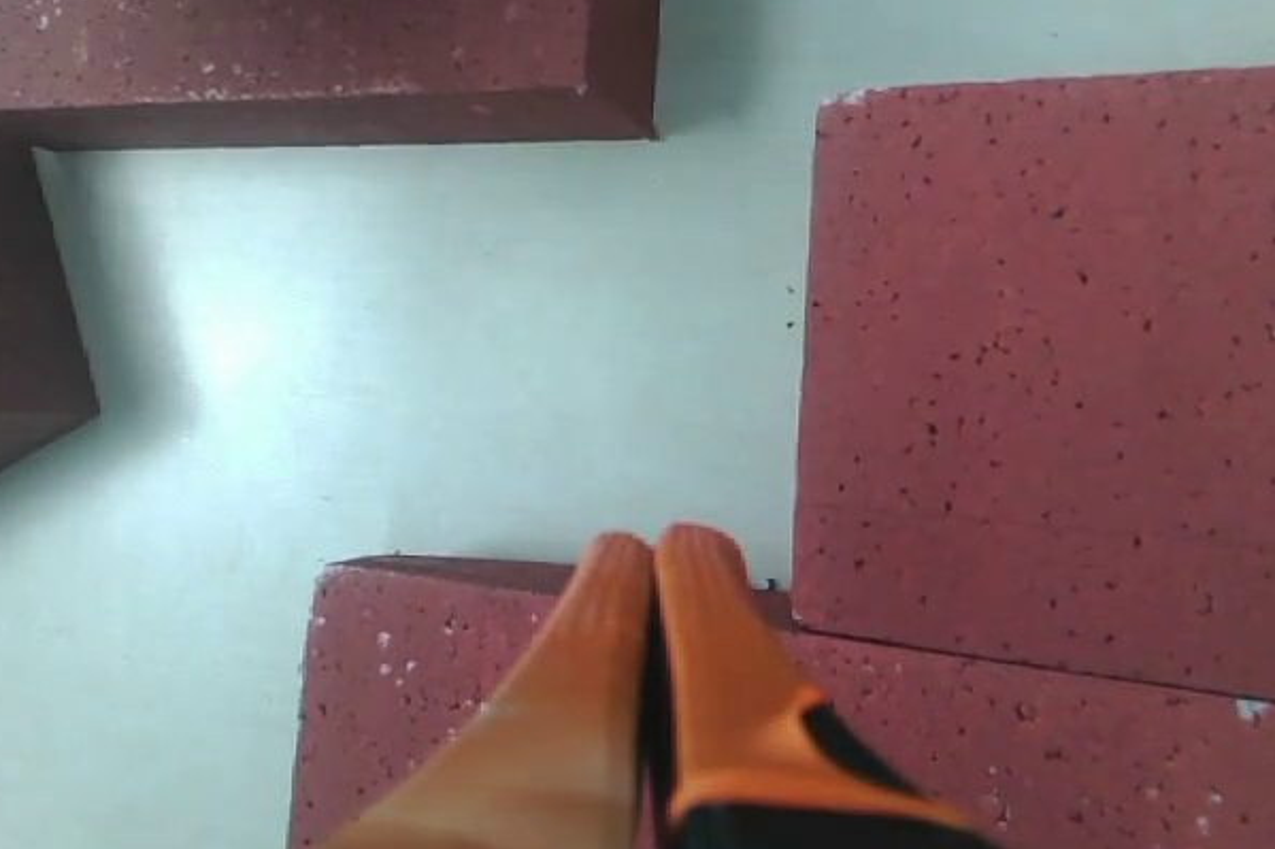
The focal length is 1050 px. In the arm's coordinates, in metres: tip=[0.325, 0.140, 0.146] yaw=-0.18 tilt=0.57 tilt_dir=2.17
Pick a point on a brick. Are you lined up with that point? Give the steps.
Brick: at (1075, 422)
Where the gripper would land: (863, 502)
Gap right in the image ≈ 0.041 m
Gap up in the image ≈ 0.018 m
Image right, in the arm's axes = (cos(yaw), sin(yaw)) = (cos(-0.18), sin(-0.18)) = (0.984, -0.179)
Image up, in the arm's axes = (-sin(yaw), cos(yaw)) = (0.179, 0.984)
Move = gap right × image right + gap up × image up = 0.041 × (0.984, -0.179) + 0.018 × (0.179, 0.984) = (0.044, 0.010) m
Goal = tip + move = (0.325, 0.140) + (0.044, 0.010) = (0.369, 0.150) m
Length of the move = √(0.044² + 0.010²) = 0.045 m
Lined up (within 0.02 m)? 0.045 ≥ 0.02, so no
